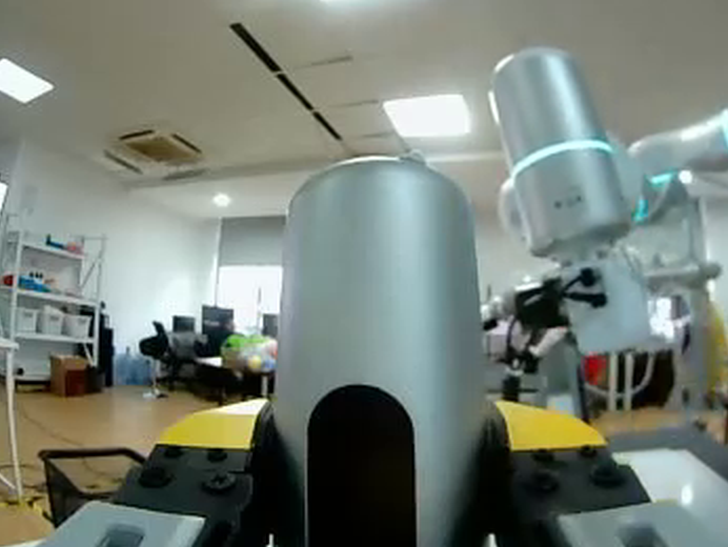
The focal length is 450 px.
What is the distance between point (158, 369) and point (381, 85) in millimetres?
4248

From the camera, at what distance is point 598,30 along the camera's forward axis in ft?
6.903

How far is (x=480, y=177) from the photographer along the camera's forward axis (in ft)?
14.512

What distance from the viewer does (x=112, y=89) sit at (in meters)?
2.916

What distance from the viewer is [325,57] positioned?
8.664ft

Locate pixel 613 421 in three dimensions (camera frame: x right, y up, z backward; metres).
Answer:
(2.213, -1.422, -3.444)

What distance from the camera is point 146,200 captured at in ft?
17.115

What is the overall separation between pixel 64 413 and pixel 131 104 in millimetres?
2650

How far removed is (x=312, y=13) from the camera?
219.0 cm

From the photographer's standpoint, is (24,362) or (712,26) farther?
(24,362)

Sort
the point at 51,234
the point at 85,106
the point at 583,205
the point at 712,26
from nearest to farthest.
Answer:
the point at 583,205 → the point at 712,26 → the point at 85,106 → the point at 51,234

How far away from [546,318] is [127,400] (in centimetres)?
462.8

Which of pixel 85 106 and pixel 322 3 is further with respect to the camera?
pixel 85 106

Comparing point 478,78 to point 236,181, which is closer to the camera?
point 478,78

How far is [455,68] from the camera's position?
269.6cm

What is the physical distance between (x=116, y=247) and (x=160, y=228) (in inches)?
28.56

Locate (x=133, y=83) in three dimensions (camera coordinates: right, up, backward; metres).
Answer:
(-1.783, 1.381, -2.838)

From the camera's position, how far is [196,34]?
7.653 ft

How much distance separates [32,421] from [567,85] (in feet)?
12.009

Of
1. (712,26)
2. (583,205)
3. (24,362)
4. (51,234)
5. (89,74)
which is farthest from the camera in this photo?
(51,234)

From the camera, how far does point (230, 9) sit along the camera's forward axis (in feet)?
6.983

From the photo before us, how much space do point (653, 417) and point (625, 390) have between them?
0.572 meters

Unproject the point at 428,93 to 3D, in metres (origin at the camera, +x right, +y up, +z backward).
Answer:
(0.464, 1.307, -3.040)
